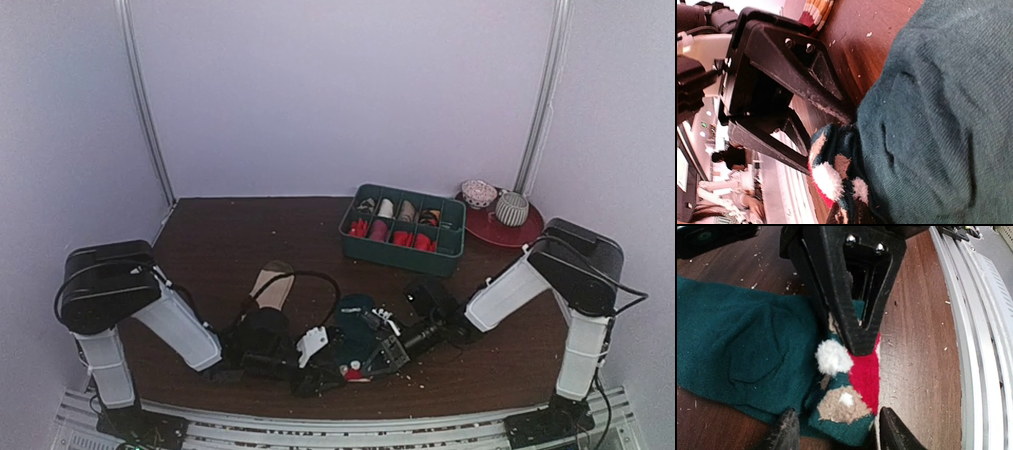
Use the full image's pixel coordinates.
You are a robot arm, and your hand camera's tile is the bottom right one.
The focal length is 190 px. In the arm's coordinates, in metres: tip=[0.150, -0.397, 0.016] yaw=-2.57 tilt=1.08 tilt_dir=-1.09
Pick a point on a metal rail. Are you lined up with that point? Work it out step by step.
Metal rail: at (984, 348)
Spot straight below the gripper: (838, 416)
Gap right in the picture ≈ 0.145 m
Gap up in the picture ≈ 0.051 m
Picture right, in the arm's axes = (cos(yaw), sin(yaw)) = (cos(-2.57), sin(-2.57)) = (-0.841, -0.541)
Picture up, in the arm's axes = (-sin(yaw), cos(yaw)) = (0.541, -0.841)
Move = gap right × picture right + gap up × picture up = 0.145 × (-0.841, -0.541) + 0.051 × (0.541, -0.841) = (-0.094, -0.121) m
Target = tip + move = (0.150, -0.397) + (-0.094, -0.121) = (0.056, -0.518) m
Distance to move = √((-0.094)² + (-0.121)²) = 0.153 m
Lined up (within 0.02 m)? 0.153 ≥ 0.02, so no
